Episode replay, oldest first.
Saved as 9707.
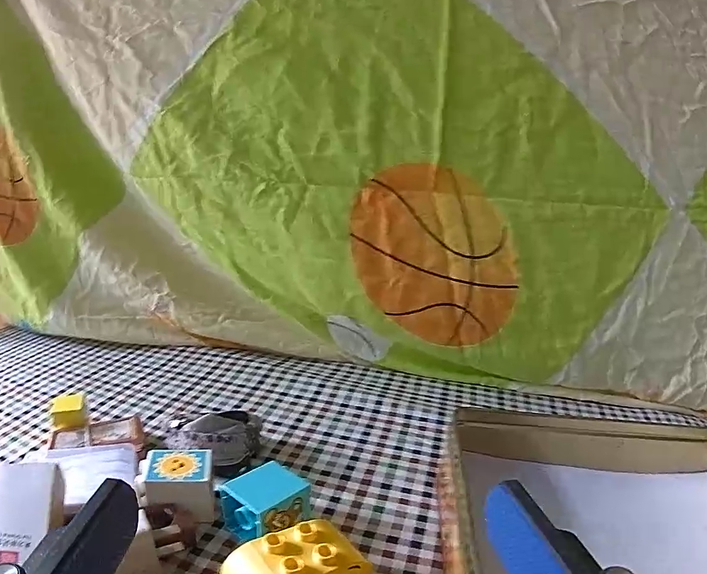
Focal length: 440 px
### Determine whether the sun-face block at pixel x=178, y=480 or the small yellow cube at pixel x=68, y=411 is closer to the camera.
The sun-face block

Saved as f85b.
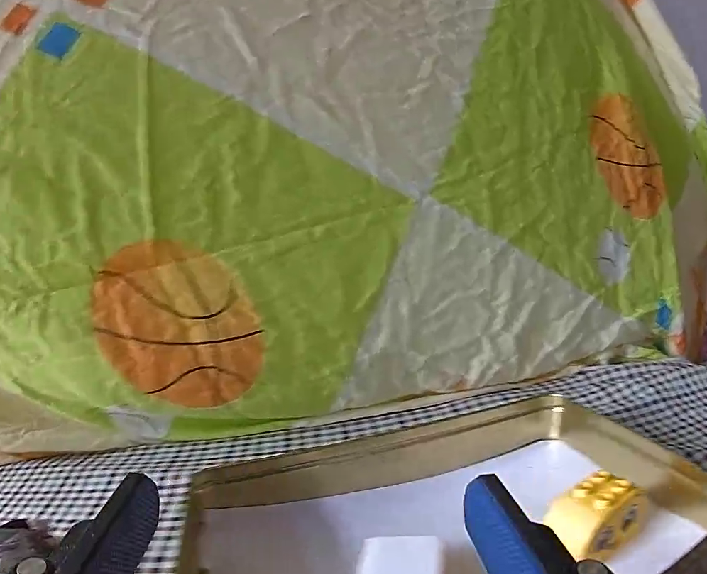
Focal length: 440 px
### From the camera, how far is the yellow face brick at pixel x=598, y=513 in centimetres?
17.5 cm

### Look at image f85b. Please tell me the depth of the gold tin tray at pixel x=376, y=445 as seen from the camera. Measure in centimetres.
28.9 cm

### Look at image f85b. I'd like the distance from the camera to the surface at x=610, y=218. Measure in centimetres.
45.7 cm

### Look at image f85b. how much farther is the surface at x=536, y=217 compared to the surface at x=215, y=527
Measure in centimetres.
18.7 cm

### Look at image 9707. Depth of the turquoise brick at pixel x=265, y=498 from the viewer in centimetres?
19.6 cm

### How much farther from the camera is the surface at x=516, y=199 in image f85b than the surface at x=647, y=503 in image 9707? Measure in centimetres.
19.3 cm

